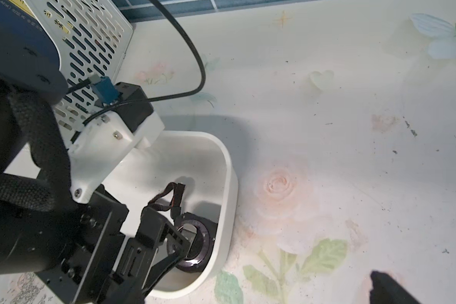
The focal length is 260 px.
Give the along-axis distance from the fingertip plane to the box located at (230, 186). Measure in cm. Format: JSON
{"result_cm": 17.2}

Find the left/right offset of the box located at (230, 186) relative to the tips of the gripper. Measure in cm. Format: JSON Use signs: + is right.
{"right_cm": -2.3}

